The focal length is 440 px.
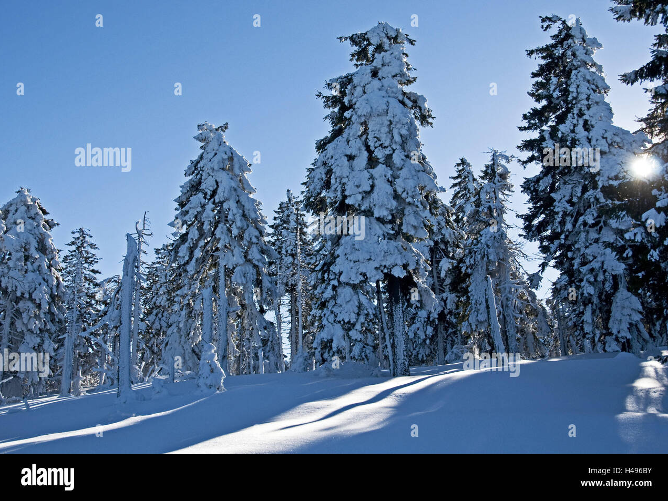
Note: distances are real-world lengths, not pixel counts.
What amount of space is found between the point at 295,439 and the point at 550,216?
19807 mm

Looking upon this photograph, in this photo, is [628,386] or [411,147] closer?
[628,386]

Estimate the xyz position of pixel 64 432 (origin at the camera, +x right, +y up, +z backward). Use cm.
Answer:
(-658, -444, -1069)

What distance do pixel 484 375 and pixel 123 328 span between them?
40.9 feet

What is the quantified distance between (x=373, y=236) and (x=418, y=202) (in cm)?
241

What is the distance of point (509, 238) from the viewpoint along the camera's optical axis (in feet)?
89.8

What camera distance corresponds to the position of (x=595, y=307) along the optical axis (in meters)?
20.4

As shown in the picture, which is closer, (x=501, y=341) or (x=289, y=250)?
(x=501, y=341)

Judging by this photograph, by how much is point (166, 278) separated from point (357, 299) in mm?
21479

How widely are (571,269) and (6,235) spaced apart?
3392 cm

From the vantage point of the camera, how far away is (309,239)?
126ft

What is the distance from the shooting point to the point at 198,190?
1028 inches

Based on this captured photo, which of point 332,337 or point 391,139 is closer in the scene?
point 391,139

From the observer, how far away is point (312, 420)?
9.13m

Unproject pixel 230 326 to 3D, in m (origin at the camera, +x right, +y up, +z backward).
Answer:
(-6.67, -4.93, -28.32)

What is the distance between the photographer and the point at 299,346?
34.6 metres

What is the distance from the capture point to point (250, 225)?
25355mm

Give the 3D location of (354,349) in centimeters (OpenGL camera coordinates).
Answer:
(122, -587, -2593)

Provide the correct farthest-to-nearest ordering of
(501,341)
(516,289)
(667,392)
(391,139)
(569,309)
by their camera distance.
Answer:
(569,309) > (516,289) > (501,341) > (391,139) > (667,392)

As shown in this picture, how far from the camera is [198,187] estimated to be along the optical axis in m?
26.0

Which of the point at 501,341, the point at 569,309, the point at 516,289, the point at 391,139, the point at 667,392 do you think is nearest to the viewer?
the point at 667,392

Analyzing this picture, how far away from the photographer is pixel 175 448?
702 centimetres

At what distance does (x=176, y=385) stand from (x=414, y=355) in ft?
59.5
